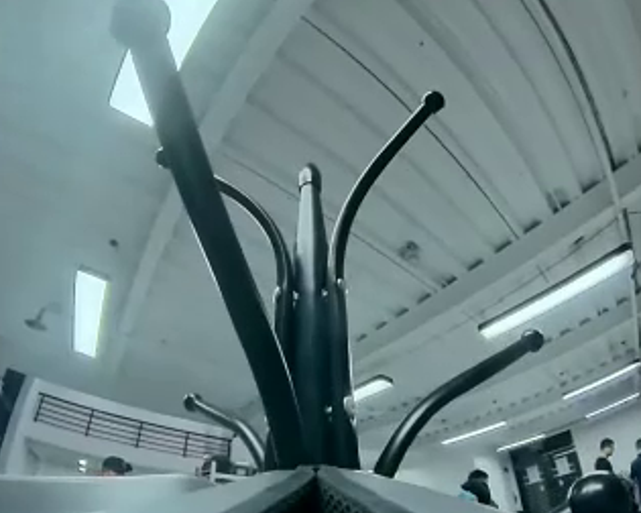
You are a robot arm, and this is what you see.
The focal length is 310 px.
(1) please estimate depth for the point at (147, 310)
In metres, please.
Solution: 2.4
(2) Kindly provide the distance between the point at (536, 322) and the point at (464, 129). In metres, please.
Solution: 2.3
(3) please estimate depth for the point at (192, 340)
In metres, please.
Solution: 2.8
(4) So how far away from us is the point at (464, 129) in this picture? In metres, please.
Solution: 1.5
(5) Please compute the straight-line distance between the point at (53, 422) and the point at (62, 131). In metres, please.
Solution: 6.5
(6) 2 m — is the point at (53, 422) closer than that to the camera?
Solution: No
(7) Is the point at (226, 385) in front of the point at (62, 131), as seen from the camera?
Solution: No
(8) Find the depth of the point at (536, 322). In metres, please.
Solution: 2.7
